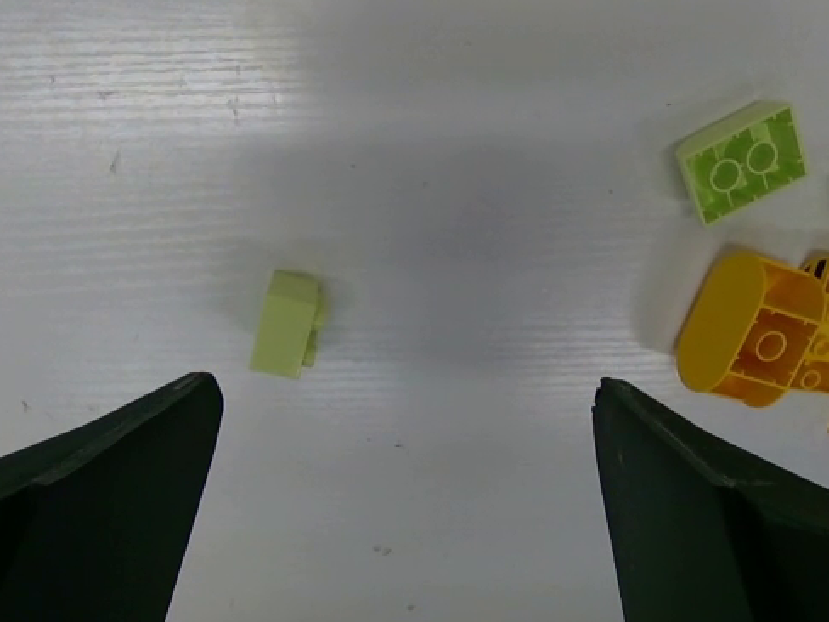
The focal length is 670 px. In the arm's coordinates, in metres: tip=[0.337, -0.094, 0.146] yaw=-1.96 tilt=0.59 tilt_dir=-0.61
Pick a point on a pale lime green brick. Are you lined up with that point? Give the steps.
Pale lime green brick: pixel (287, 323)
Going straight down, the gripper lands at: (362, 260)
Gap right in the picture: about -0.030 m
Gap up in the picture: about -0.018 m
Picture right, in the arm's axes = (cos(yaw), sin(yaw)) = (cos(-1.96), sin(-1.96)) = (-0.379, -0.925)
Picture up, in the arm's axes = (-sin(yaw), cos(yaw)) = (0.925, -0.379)
Move = gap right * picture right + gap up * picture up = -0.030 * (-0.379, -0.925) + (-0.018) * (0.925, -0.379) = (-0.005, 0.035) m
New position = tip + move = (0.337, -0.094) + (-0.005, 0.035) = (0.332, -0.059) m
Length of the move = sqrt((-0.005)^2 + 0.035^2) = 0.035 m
Lined up (within 0.02 m)? 0.035 >= 0.02, so no
